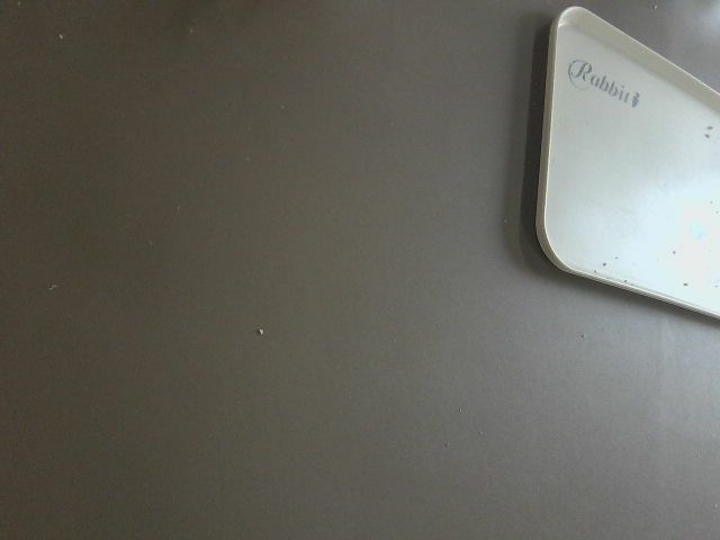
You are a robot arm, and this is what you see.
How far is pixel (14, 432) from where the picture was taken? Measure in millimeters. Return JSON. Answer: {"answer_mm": 226}
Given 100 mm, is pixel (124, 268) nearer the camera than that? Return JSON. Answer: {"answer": false}
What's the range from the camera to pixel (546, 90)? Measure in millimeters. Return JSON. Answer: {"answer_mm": 407}
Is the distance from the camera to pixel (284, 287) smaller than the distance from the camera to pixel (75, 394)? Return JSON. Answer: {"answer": false}
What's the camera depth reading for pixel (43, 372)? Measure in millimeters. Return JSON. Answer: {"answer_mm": 234}
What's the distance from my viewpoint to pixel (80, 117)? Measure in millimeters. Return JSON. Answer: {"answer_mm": 254}
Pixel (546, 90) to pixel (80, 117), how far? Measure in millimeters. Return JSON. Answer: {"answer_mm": 326}
